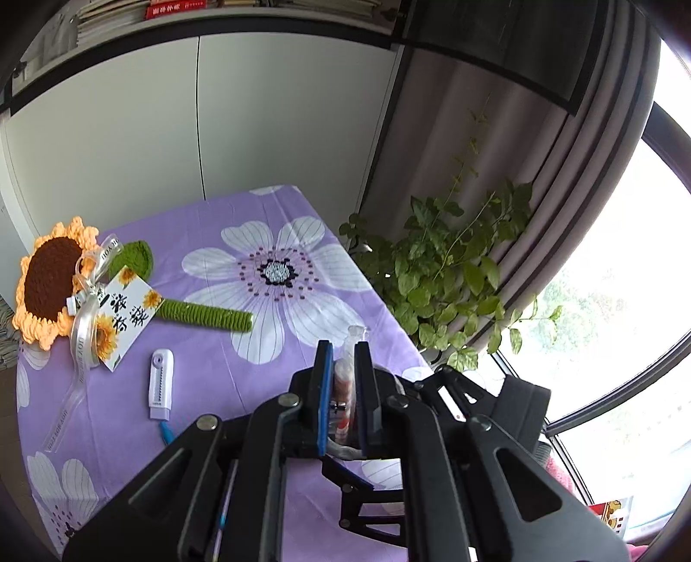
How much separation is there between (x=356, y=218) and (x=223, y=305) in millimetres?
481

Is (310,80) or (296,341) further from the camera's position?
(310,80)

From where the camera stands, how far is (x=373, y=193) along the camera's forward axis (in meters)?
0.972

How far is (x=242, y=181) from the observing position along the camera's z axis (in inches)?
25.40

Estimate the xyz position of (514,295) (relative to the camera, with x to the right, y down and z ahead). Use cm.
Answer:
(45.2, 3.6, 61.3)

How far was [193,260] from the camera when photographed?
331 mm

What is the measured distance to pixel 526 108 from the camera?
0.409 meters

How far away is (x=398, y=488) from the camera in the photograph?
0.202m

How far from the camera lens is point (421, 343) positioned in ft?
2.013

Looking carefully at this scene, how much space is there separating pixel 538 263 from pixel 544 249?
4.4 centimetres

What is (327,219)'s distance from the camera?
0.948m

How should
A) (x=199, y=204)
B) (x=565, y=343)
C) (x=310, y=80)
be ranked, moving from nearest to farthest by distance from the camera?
1. (x=199, y=204)
2. (x=310, y=80)
3. (x=565, y=343)

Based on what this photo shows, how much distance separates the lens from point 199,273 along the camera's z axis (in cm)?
32.1

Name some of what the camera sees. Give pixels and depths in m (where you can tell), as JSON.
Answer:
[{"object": "white correction tape", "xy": [160, 384], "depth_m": 0.207}, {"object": "crochet sunflower", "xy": [51, 281]}, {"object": "purple table", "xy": [268, 216], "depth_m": 0.421}, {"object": "pink checked pen", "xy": [344, 384], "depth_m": 0.122}]

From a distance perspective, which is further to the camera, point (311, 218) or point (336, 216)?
point (336, 216)

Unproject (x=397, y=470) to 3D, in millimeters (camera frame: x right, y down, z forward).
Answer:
(52, 190, 216)

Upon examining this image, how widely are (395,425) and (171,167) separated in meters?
0.687

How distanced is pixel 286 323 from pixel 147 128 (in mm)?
538
